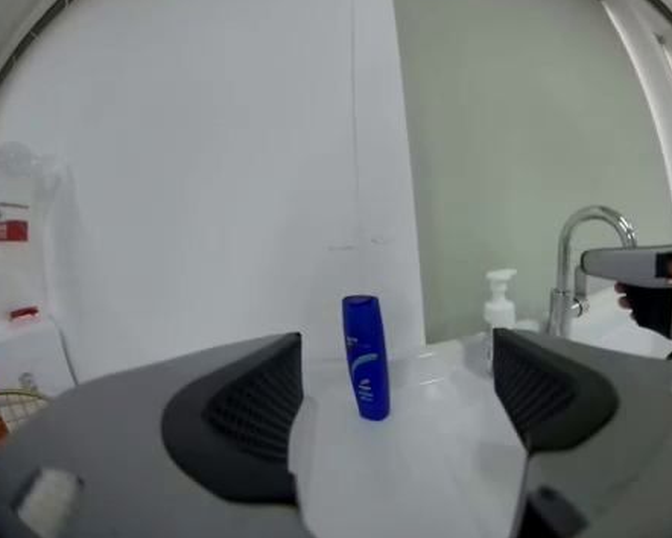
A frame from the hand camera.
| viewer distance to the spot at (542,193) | 44.8 cm |
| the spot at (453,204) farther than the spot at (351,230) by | 11.5 cm |
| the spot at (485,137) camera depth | 45.0 cm |
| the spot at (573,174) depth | 42.0 cm |
